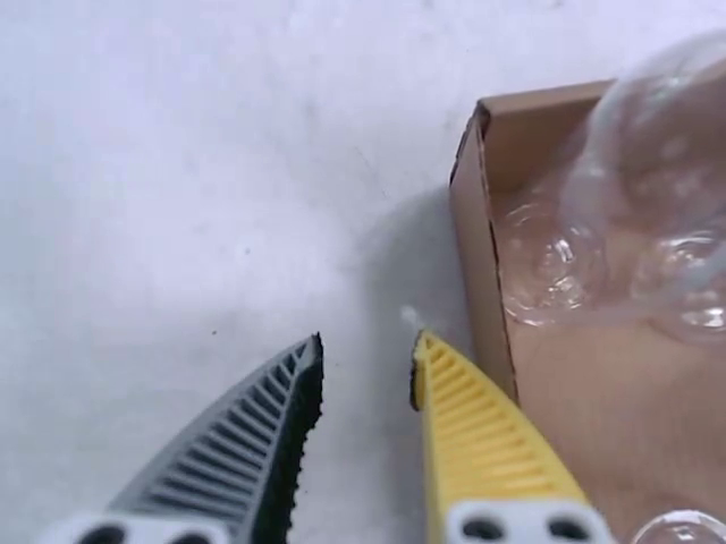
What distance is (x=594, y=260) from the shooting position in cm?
14.9

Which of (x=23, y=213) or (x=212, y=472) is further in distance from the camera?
(x=23, y=213)

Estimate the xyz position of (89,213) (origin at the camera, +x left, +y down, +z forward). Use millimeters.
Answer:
(79, -16, 155)

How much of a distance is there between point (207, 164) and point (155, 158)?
16mm

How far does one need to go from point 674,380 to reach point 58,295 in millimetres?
178

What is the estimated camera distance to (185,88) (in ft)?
0.53

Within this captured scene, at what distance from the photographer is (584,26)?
0.16 metres

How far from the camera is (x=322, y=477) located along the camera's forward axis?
0.14 meters

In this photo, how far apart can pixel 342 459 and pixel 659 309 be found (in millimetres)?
100

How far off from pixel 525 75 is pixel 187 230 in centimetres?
11.5

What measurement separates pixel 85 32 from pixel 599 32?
0.532 ft

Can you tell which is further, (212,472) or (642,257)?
(642,257)

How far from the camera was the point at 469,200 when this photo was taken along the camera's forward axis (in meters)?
0.13

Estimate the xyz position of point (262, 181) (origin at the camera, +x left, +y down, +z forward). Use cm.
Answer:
(2.7, -2.6, 15.6)

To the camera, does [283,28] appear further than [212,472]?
Yes

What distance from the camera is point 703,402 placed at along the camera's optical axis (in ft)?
0.47

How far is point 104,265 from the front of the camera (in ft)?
0.50

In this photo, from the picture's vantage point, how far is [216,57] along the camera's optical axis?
16.2 cm

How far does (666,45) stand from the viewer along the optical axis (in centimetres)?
16.3

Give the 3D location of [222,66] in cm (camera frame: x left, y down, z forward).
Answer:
(4.1, -6.3, 16.2)

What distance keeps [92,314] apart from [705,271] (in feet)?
0.58
